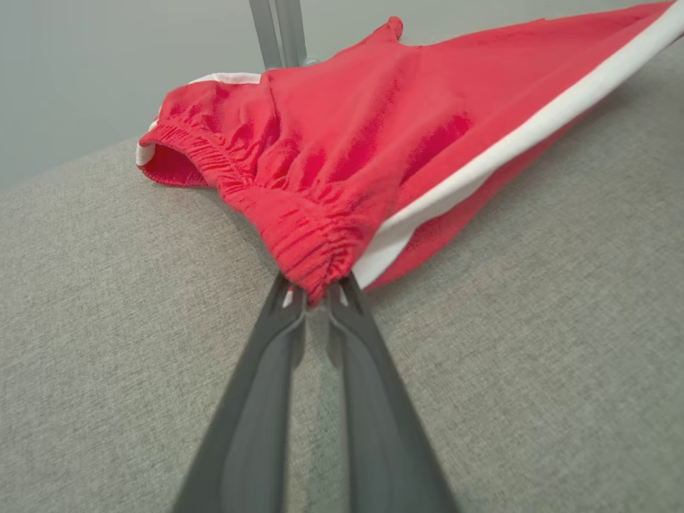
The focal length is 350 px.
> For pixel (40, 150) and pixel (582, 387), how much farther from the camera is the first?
33.4 cm
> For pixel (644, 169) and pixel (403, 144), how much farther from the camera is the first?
3.1 cm
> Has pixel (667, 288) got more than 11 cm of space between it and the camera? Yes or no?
yes
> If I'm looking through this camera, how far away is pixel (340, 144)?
17.7 cm
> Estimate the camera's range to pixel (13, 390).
14.4 cm
